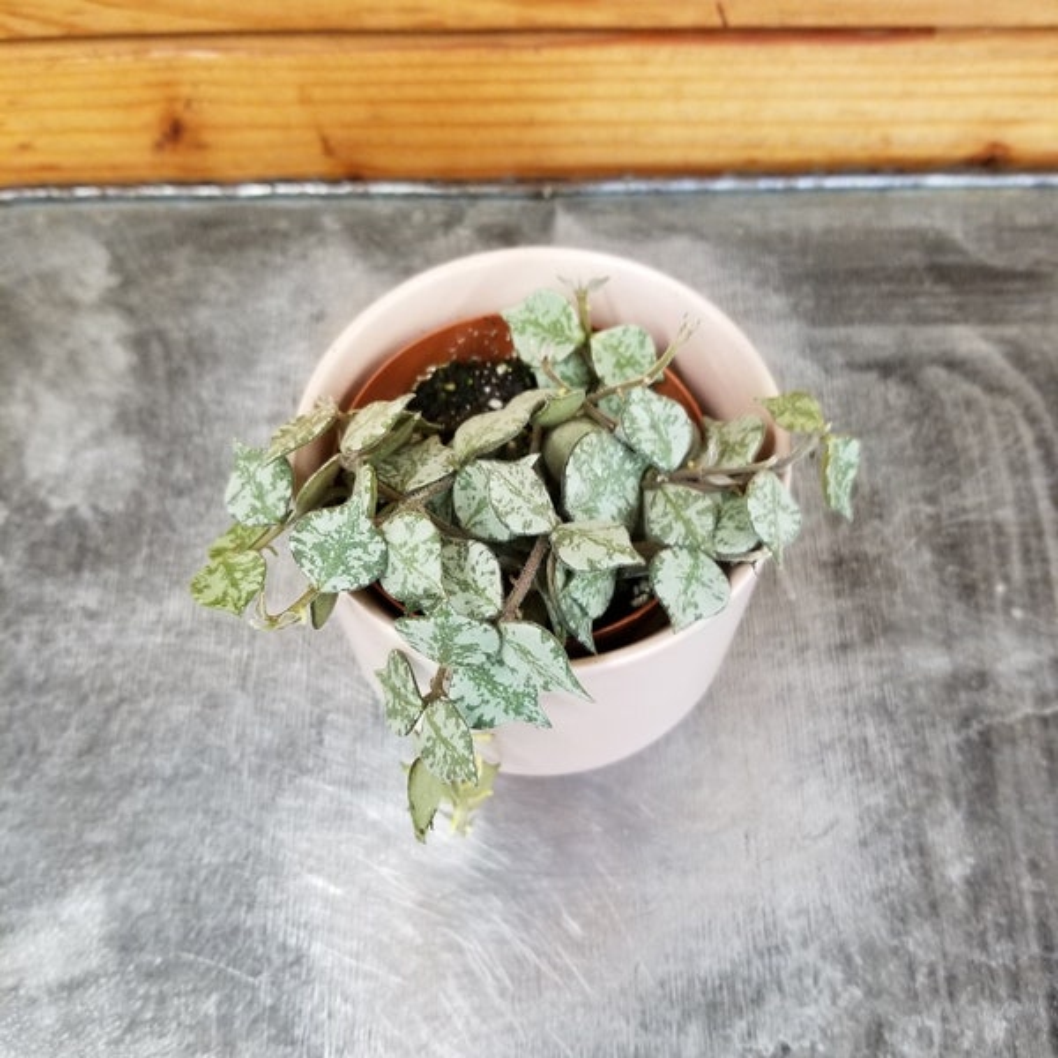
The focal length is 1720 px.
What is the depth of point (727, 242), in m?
0.604
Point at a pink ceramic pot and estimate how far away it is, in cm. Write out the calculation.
Location: (718, 385)
Edges: (522, 247), (623, 755)
Size in the image = sqrt((623 - 522)**2 + (755 - 247)**2) = 518 px
Actual size ~ 13.9 cm
Distance = focal length * actual size / size in the image = 1720 * 13.9 / 518 = 46.2 cm
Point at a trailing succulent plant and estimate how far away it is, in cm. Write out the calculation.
Location: (519, 528)
Edges: (201, 602), (852, 438)
Size in the image = sqrt((852 - 201)**2 + (602 - 438)**2) = 671 px
Actual size ~ 16.0 cm
Distance = focal length * actual size / size in the image = 1720 * 16.0 / 671 = 41.0 cm
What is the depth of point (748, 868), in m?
0.499
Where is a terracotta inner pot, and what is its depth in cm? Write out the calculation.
Location: (501, 350)
Edges: (424, 335), (663, 625)
Size in the image = sqrt((663 - 424)**2 + (625 - 335)**2) = 376 px
Actual size ~ 10.3 cm
Distance = focal length * actual size / size in the image = 1720 * 10.3 / 376 = 47.1 cm
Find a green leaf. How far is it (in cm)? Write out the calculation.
Location: (450, 637)
Edges: (397, 628), (498, 646)
Size in the image = sqrt((498 - 397)**2 + (646 - 628)**2) = 103 px
Actual size ~ 2.3 cm
Distance = focal length * actual size / size in the image = 1720 * 2.3 / 103 = 38.4 cm
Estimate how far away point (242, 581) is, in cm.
40.1
